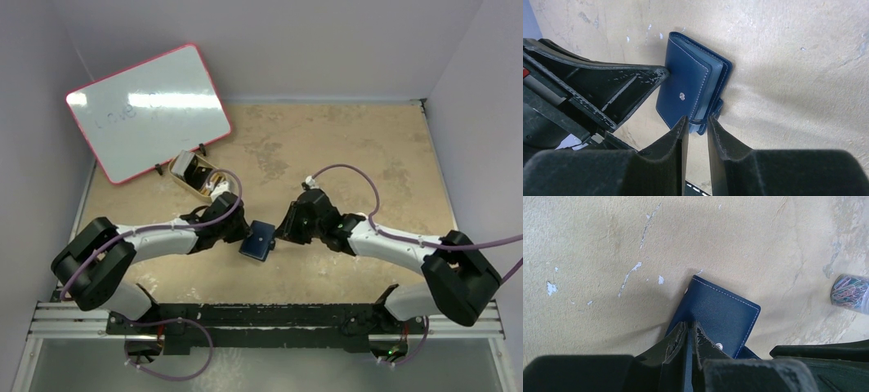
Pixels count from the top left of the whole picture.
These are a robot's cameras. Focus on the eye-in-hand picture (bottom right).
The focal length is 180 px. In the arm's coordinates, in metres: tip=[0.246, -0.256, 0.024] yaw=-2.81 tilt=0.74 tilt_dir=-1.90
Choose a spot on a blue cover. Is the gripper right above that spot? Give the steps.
Blue cover: pixel (723, 308)
Where the gripper would land: (681, 318)
Offset right in the image ≈ 0.032 m
Offset up in the image ≈ 0.010 m
Image right, in the arm's axes = (cos(yaw), sin(yaw)) = (cos(-2.81), sin(-2.81)) = (-0.946, -0.326)
Image up, in the arm's axes = (-sin(yaw), cos(yaw)) = (0.326, -0.946)
Move = offset right × image right + offset up × image up = 0.032 × (-0.946, -0.326) + 0.010 × (0.326, -0.946) = (-0.027, -0.020) m
Goal = tip + move = (0.246, -0.256) + (-0.027, -0.020) = (0.219, -0.276) m
Distance to move = √((-0.027)² + (-0.020)²) = 0.034 m
Lined up (within 0.02 m)? 0.034 ≥ 0.02, so no
